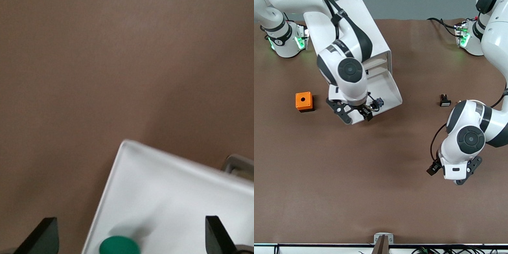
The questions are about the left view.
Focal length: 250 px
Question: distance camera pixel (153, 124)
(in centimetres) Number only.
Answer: 32.0

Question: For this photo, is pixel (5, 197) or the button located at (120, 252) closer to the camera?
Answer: button located at (120, 252)

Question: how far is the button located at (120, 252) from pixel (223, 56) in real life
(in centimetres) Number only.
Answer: 25.6

